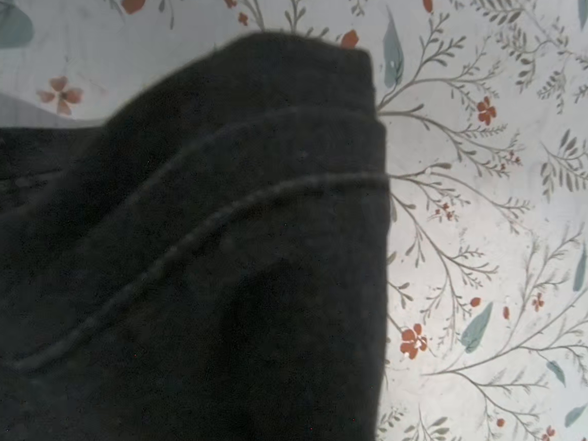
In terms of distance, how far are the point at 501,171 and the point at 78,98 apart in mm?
218

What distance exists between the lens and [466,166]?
0.195 m

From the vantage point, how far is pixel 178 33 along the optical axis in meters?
0.135

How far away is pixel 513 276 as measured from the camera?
217 mm

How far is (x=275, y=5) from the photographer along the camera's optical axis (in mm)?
148

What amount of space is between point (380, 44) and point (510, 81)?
0.321 feet

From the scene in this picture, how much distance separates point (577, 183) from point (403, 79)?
0.171 m

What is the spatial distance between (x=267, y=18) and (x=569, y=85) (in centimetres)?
21.7

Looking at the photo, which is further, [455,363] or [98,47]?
[455,363]

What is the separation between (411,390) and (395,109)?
14.5 centimetres

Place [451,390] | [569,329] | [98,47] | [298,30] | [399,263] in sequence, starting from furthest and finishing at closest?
1. [569,329]
2. [451,390]
3. [399,263]
4. [298,30]
5. [98,47]

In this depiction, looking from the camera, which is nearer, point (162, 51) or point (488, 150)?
point (162, 51)

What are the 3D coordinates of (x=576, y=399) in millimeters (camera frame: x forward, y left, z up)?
(255, -232, -137)

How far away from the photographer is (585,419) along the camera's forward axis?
26.2 cm

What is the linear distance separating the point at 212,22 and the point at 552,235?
0.248 meters

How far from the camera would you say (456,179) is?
0.193 metres

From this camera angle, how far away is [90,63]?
124 millimetres

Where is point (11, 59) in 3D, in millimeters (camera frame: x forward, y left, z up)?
(116, 88, 46)

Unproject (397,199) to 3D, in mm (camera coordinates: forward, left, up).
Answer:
(176, -54, 10)

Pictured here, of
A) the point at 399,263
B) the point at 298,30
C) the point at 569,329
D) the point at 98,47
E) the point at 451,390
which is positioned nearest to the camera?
the point at 98,47

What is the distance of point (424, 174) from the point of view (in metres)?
0.183

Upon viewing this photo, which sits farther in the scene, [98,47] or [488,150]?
[488,150]

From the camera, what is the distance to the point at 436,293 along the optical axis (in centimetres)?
19.0
